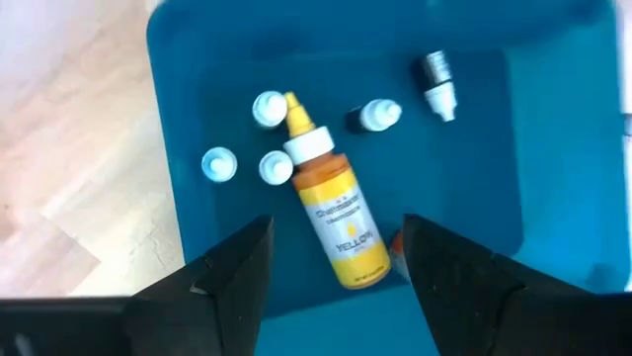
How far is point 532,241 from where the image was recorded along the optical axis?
0.831 feet

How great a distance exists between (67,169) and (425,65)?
0.754 feet

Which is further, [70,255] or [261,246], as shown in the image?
[70,255]

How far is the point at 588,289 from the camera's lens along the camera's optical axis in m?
0.21

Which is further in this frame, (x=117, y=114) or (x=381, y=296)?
(x=381, y=296)

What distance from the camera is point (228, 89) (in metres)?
0.20

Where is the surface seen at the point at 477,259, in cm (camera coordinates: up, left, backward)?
(-1.9, -3.7, -7.4)

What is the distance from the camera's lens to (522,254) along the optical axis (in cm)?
25.8

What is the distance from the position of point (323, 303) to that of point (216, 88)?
0.16 meters

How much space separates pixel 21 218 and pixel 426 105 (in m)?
0.26

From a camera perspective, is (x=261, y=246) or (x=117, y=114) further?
(x=117, y=114)

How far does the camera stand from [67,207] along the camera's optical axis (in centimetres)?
18.0

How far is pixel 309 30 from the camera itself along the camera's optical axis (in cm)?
18.8

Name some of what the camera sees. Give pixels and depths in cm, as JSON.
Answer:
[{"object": "yellow bottle", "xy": [336, 214], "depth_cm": 18.5}, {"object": "tray", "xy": [232, 213], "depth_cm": 20.4}]

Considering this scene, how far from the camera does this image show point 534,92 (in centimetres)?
23.5

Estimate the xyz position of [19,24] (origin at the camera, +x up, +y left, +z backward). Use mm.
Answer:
(81, 158, -171)

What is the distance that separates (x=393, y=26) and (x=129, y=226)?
0.637 ft

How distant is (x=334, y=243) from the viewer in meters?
0.19
